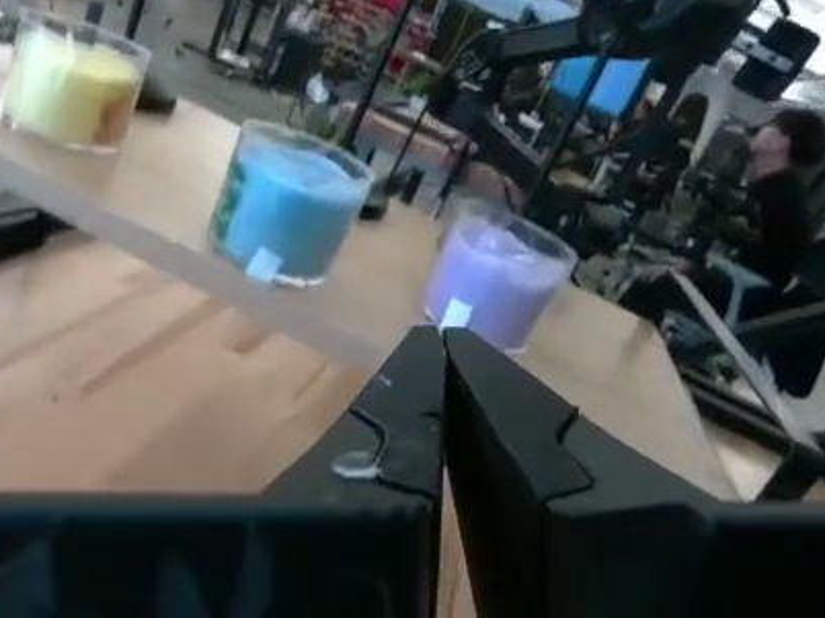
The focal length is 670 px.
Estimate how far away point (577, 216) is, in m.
0.734
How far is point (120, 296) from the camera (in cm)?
46.3
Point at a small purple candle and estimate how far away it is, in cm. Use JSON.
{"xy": [503, 267], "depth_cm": 25.4}
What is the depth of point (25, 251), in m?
0.465
